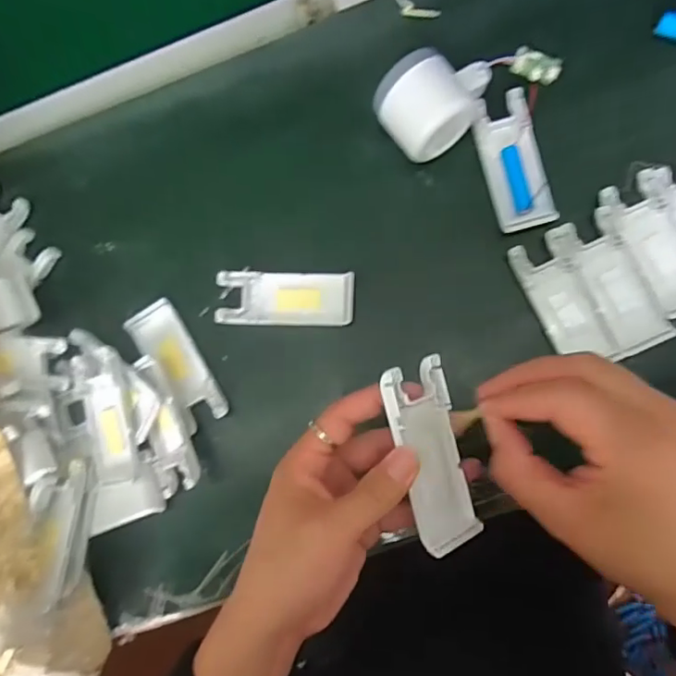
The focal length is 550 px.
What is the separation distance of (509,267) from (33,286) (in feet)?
1.260

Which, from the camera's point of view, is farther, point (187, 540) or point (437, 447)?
point (187, 540)

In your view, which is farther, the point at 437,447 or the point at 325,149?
the point at 325,149

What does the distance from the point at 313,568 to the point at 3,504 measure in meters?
0.263

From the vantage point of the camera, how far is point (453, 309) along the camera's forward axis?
434 millimetres

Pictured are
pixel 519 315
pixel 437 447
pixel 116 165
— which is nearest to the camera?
pixel 437 447

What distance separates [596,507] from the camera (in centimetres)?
23.7

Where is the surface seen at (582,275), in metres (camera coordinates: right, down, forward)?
(0.179, -0.045, 0.397)

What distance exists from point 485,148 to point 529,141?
32mm

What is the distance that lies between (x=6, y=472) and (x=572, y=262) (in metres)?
0.445

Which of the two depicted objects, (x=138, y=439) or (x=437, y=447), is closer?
(x=437, y=447)

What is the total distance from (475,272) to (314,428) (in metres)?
0.197

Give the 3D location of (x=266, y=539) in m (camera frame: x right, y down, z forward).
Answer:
(-0.037, 0.108, 0.287)

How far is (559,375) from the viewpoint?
253mm

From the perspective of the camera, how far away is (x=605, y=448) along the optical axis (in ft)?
0.753

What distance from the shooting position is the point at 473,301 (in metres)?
0.425

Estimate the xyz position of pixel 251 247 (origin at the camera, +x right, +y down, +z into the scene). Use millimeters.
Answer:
(-69, -72, 453)

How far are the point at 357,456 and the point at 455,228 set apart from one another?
20.8cm

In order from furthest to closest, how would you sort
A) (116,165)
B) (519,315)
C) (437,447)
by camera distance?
(116,165)
(519,315)
(437,447)

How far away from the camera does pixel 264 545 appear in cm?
28.7

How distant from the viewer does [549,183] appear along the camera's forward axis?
408 mm

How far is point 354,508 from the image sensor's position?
0.901ft

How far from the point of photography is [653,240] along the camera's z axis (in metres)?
0.395
